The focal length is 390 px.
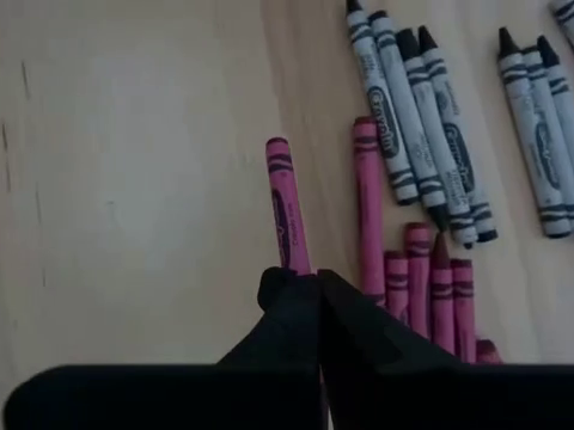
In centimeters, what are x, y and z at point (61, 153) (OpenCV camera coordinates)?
(-8.3, -2.3, 14.2)

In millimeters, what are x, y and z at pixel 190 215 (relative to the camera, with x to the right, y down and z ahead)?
(-36, 0, 146)

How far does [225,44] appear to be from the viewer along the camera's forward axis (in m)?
0.153

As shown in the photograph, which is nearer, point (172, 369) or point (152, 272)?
point (172, 369)

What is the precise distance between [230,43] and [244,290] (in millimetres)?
96

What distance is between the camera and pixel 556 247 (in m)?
0.167

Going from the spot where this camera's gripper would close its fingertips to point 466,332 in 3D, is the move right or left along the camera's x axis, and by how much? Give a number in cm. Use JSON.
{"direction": "right", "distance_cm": 6.0}

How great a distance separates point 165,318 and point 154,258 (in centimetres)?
2.2

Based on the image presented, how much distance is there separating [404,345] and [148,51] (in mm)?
139

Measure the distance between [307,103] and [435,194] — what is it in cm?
6.1

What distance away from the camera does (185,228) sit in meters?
0.146

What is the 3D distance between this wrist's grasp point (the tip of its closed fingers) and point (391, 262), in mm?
50

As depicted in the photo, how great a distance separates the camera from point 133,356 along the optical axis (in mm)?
140

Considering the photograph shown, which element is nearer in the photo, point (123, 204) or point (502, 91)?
point (123, 204)

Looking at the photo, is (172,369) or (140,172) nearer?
(172,369)

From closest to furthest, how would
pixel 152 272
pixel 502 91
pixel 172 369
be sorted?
pixel 172 369 → pixel 152 272 → pixel 502 91

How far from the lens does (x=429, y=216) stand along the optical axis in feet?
0.519

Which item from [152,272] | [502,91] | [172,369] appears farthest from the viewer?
[502,91]

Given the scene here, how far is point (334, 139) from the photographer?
15.6 cm

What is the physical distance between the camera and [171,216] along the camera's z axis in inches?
5.73

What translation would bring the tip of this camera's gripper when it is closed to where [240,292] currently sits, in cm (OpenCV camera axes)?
(-2.7, 1.0, 3.8)

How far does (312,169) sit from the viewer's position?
15.4cm

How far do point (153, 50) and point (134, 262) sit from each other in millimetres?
81

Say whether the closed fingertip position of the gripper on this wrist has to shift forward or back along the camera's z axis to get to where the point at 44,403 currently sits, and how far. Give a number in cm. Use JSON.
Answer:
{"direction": "back", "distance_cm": 7.4}

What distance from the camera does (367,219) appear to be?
15.1cm

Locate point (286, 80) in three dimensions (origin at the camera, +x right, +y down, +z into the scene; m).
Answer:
(0.000, -0.053, 0.155)

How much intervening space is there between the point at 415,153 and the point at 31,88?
14.6 cm
